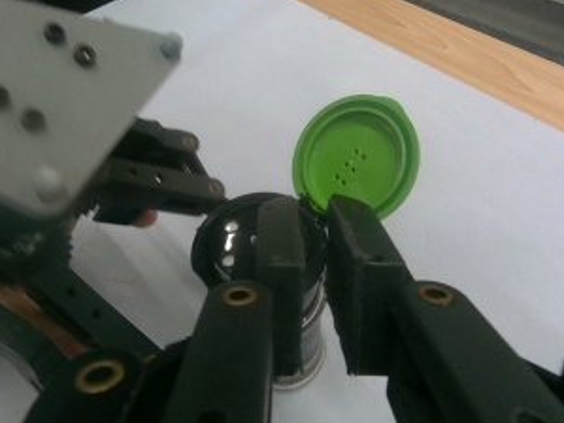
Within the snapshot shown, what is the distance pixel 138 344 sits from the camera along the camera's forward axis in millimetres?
116

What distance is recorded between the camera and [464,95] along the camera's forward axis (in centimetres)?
30.0

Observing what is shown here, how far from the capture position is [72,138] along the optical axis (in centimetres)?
7.7

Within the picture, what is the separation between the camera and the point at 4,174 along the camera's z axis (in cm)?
6.9

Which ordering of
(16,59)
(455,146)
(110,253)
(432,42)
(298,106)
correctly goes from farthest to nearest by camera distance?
(432,42), (298,106), (455,146), (110,253), (16,59)

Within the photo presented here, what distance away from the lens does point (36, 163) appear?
73 millimetres

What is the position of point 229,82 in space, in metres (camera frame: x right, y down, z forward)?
(-0.043, -0.104, 0.328)

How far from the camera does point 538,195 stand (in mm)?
246

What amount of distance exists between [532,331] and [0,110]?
22.8cm

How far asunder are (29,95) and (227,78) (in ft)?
0.885

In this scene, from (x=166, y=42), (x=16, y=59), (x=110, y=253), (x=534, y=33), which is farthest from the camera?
(x=534, y=33)

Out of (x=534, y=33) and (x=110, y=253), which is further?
(x=534, y=33)

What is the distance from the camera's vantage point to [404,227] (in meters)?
0.239

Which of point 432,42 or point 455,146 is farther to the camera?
point 432,42

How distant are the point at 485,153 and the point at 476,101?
0.052 meters

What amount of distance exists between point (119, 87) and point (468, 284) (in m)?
0.197

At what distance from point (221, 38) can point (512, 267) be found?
29.2cm

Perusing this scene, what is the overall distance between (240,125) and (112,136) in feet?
0.725

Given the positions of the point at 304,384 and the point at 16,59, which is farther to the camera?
the point at 304,384

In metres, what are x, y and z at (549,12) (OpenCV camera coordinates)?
(0.689, -0.513, 1.054)

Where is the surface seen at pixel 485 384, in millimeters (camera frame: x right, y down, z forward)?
(25, 21, 51)

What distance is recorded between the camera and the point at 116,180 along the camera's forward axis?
0.460ft

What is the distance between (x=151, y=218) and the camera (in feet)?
0.574
